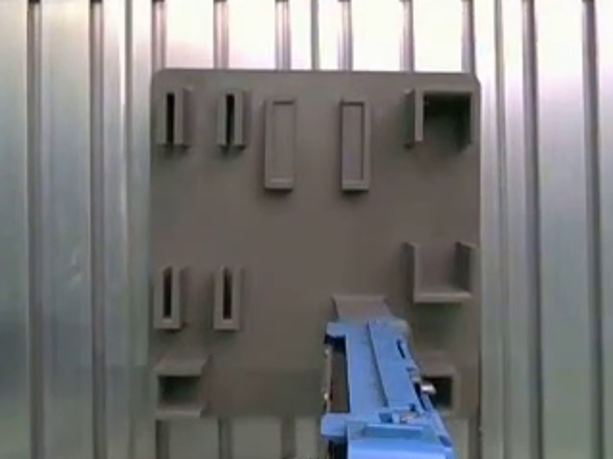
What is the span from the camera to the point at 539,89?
48.0 centimetres

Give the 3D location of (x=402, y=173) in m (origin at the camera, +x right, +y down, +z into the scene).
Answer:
(0.060, -0.035, 0.473)

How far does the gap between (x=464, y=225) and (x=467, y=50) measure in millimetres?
113

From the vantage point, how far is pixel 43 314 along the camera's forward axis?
1.610ft

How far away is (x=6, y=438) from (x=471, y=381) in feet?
0.97

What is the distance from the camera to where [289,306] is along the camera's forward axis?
48.0 centimetres

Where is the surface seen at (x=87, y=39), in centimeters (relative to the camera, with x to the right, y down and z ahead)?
(-13.9, -12.1, 48.1)

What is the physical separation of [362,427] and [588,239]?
0.38 metres

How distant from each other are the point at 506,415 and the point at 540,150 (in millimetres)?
172

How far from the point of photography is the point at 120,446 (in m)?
0.49

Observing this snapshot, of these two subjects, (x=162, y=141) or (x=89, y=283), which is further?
(x=89, y=283)

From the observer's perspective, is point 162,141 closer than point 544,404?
Yes

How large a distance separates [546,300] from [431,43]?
182 millimetres

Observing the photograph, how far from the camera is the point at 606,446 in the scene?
1.618ft

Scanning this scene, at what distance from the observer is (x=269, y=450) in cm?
49.2

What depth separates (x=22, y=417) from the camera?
0.49 m

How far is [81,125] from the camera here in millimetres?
484

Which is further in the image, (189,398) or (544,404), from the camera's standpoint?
(544,404)

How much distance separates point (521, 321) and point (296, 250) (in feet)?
0.50

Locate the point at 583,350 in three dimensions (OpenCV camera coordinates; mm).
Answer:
(179, 78, 490)

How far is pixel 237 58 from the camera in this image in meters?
0.48
